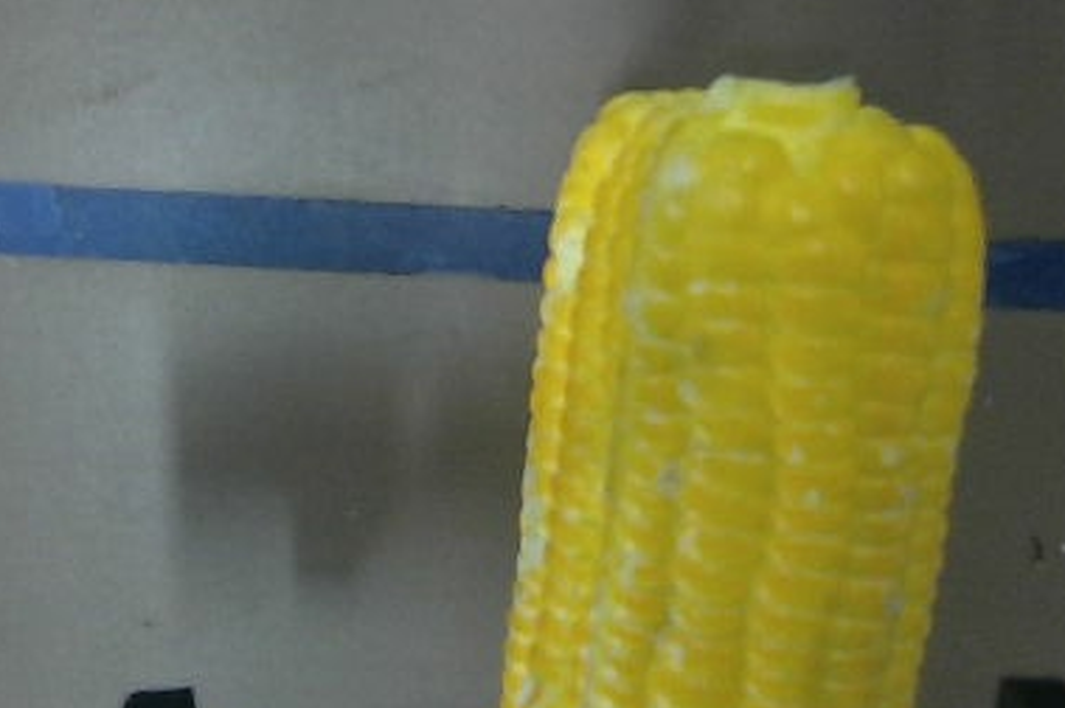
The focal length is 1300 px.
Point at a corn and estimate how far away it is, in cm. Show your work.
Position in the image: (762, 302)
Edge pixels: (523, 485), (945, 527)
Apparent span = sqrt((945 - 523)^2 + (527 - 485)^2) = 424 px
True span: about 4.7 cm
Distance from the camera = focal length * true span / apparent span = 1300 * 4.7 / 424 = 14.4 cm
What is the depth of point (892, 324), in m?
0.134
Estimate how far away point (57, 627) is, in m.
0.188
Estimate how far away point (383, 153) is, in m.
0.178
